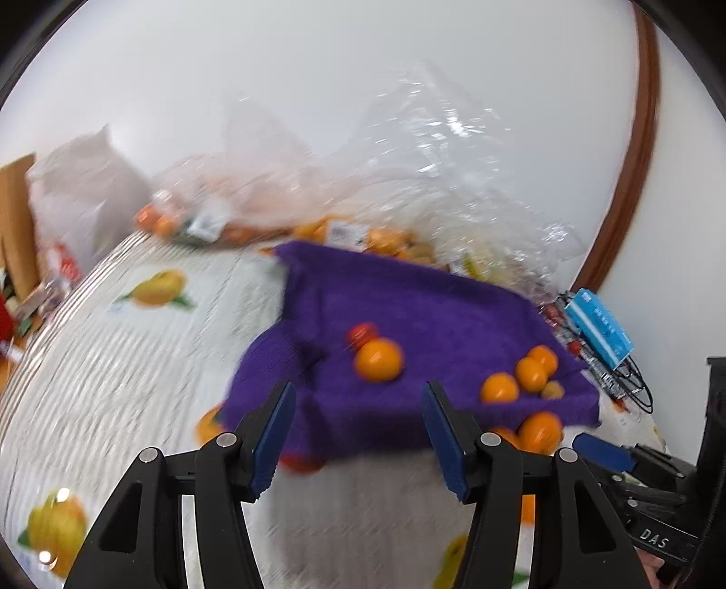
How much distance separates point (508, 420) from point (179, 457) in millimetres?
207

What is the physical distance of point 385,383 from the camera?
21.1 cm

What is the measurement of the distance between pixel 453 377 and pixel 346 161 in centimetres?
23.9

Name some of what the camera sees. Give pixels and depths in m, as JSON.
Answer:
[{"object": "orange", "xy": [379, 360], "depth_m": 0.196}, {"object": "purple towel", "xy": [409, 308], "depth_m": 0.310}, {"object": "small red fruit", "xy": [362, 334], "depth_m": 0.220}]

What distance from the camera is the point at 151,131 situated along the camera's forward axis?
31.4cm

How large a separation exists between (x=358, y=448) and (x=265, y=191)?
0.832 ft

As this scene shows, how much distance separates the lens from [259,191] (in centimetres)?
26.1

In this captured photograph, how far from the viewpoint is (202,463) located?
0.197 feet

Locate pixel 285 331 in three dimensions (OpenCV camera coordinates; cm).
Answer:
(-4.7, 1.1, 17.7)

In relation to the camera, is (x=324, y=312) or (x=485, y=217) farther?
(x=485, y=217)

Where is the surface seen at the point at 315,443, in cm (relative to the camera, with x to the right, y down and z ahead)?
(-2.4, 7.3, 14.5)

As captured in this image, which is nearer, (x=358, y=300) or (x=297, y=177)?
(x=297, y=177)

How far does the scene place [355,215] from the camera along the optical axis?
35.5 centimetres

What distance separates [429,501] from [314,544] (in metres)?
0.077

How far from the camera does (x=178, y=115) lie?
0.312 m

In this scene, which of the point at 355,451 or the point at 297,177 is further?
the point at 297,177

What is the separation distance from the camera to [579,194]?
45.8 centimetres

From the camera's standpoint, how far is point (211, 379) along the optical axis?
0.172 m
